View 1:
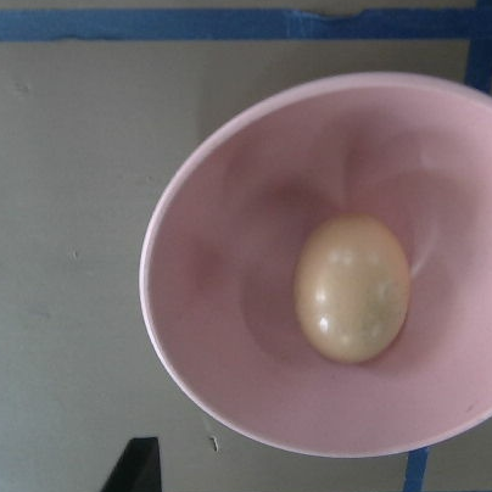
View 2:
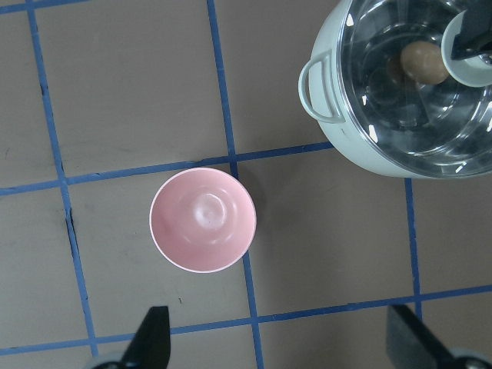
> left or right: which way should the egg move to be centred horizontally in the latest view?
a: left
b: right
a
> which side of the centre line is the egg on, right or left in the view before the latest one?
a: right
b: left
a
